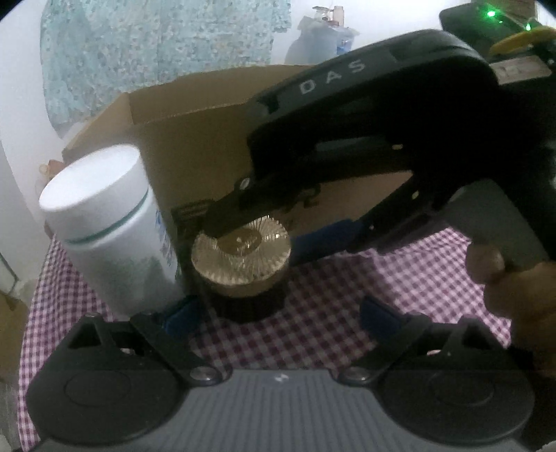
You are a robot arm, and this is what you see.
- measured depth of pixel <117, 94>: 1012mm
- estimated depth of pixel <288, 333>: 176mm
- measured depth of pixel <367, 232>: 160mm
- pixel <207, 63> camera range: 1141mm
